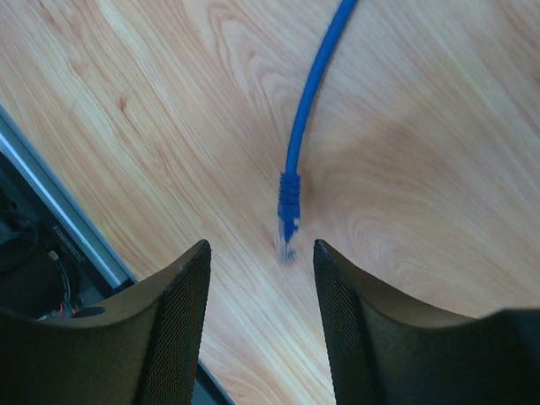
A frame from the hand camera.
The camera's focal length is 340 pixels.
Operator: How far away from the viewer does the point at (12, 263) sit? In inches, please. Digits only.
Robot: 8.9
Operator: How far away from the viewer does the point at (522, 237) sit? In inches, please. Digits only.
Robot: 5.9
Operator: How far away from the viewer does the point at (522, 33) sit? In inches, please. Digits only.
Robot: 5.0
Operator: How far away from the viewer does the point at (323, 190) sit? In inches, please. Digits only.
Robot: 6.9
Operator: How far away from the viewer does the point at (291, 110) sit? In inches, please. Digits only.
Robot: 6.6
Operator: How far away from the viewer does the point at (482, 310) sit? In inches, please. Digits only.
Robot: 6.6
